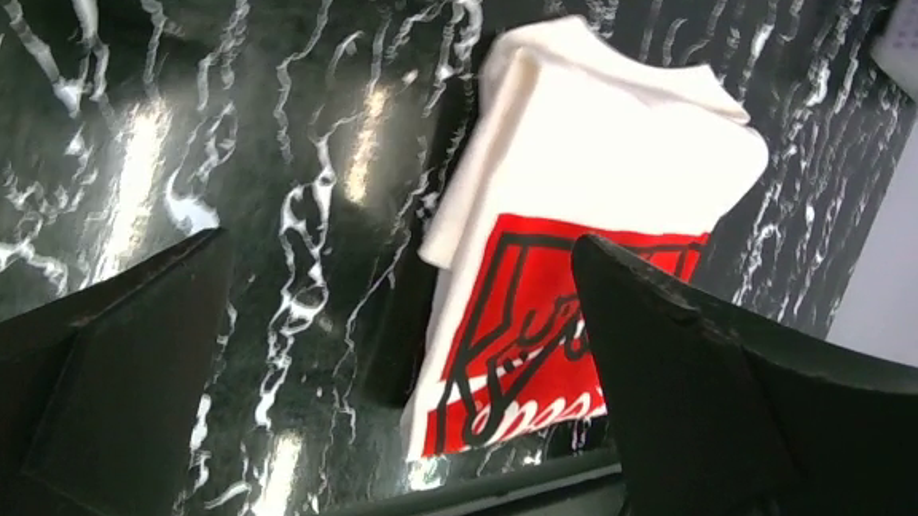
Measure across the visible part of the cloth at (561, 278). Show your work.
Real size ≈ 25.0 cm
Edges: (501, 439), (643, 64)
Size in pixels = √((643 - 501)² + (439 - 64)²) = 401 px
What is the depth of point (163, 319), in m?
0.109
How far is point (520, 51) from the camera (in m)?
0.307
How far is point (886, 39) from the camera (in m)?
0.581
